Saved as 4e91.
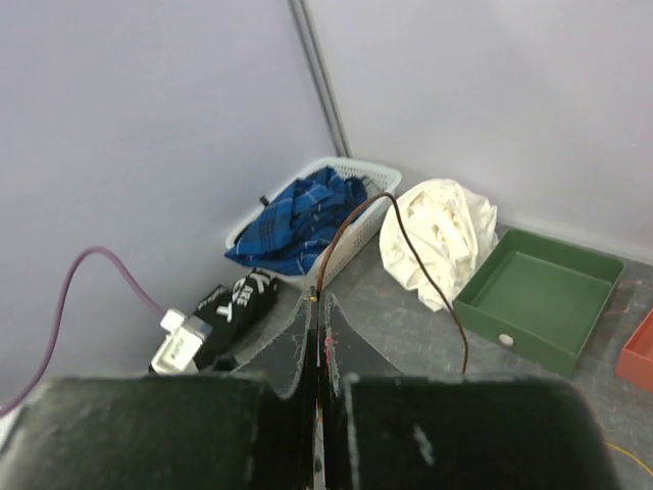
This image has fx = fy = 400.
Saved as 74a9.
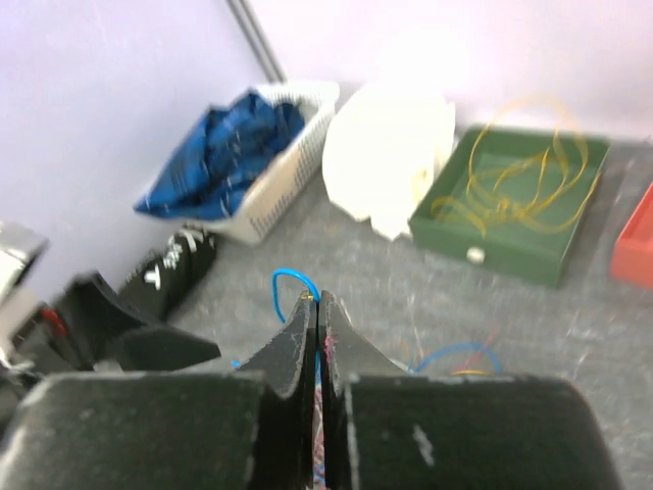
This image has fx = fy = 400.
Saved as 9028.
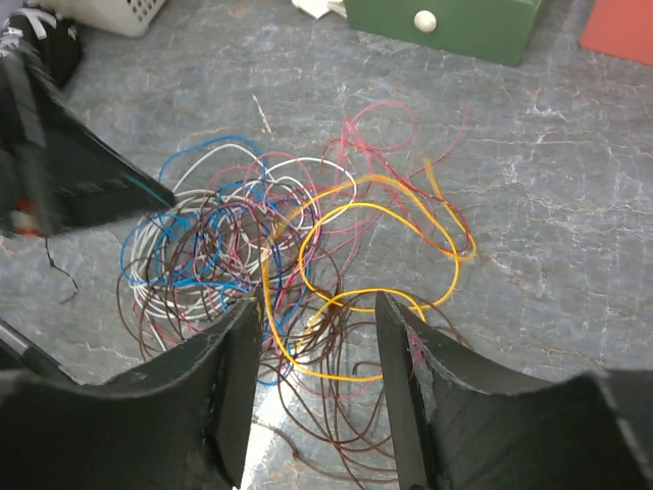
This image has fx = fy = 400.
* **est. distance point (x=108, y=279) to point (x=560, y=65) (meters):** 0.48
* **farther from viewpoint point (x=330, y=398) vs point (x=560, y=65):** point (x=560, y=65)
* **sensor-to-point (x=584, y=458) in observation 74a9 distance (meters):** 0.03
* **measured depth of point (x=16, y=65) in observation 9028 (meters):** 0.19
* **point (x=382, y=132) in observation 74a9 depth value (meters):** 0.63
